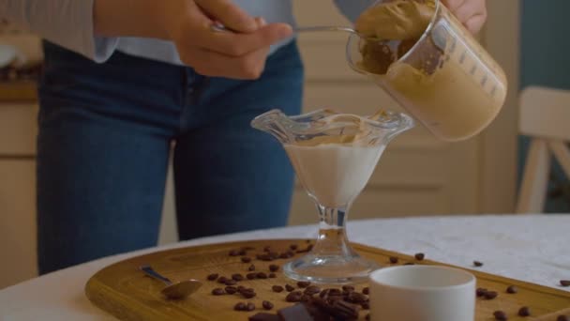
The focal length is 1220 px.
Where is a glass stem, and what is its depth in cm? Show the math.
Position in the image: (333, 233)
Opposite edges: (332, 208), (333, 255)
Size in pixels = sqrt((333 - 332)^2 + (255 - 208)^2) = 47 px
Real size: about 4.3 cm
Distance = focal length * real size / size in pixels = 1220 * 4.3 / 47 = 111.6 cm
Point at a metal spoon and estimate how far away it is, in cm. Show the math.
Position in the image: (308, 28)
Opposite edges: (211, 26), (380, 39)
Size in pixels = sqrt((380 - 211)^2 + (39 - 26)^2) = 169 px
Real size: about 15.0 cm
Distance = focal length * real size / size in pixels = 1220 * 15.0 / 169 = 108.3 cm
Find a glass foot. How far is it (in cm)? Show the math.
Position in the image: (330, 268)
Opposite edges: (283, 268), (380, 267)
Size in pixels = sqrt((380 - 283)^2 + (268 - 267)^2) = 97 px
Real size: about 8.6 cm
Distance = focal length * real size / size in pixels = 1220 * 8.6 / 97 = 108.2 cm
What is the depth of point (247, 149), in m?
1.337
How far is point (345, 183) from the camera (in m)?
1.102
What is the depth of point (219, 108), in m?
1.341
